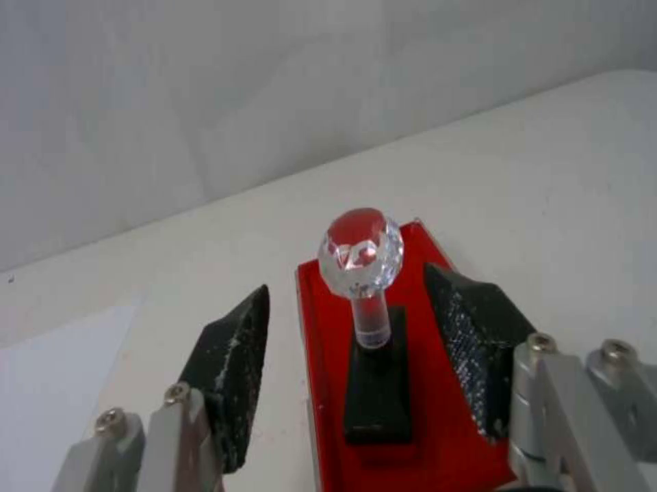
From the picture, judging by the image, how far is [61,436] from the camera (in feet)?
0.626

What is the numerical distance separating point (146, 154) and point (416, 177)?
0.903 feet

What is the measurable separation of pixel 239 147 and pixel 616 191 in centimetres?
32.5

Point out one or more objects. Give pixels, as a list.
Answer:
- stamp (369, 321)

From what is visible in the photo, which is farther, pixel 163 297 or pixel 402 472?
pixel 163 297

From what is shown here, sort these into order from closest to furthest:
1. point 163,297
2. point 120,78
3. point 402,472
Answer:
point 402,472 < point 163,297 < point 120,78

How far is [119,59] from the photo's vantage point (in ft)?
1.016

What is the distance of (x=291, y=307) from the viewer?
0.224 meters

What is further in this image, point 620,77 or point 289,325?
point 620,77

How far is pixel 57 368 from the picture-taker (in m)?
0.235

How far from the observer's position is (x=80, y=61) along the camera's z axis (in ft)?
1.006

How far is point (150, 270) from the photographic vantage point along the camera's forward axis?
300 mm

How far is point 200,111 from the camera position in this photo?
0.335 meters

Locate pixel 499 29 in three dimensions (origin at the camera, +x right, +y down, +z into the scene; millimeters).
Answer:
(174, -168, 336)

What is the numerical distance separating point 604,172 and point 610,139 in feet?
0.160

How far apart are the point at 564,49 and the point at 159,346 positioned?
442mm

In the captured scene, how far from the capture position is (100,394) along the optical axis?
0.207 metres

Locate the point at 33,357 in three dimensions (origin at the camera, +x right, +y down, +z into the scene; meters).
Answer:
(-0.225, 0.063, 0.250)
